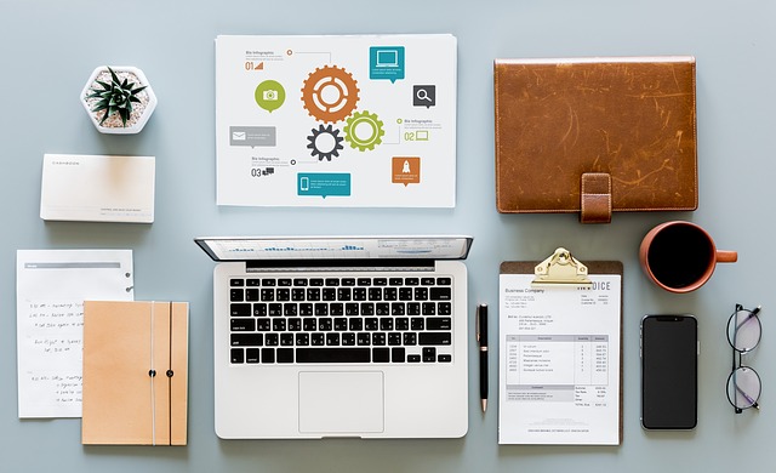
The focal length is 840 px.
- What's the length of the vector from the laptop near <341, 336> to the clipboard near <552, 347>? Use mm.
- 268 mm
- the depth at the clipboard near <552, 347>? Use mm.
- 1073 mm
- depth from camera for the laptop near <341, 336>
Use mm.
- 1062 mm
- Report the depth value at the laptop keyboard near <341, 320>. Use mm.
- 1063 mm
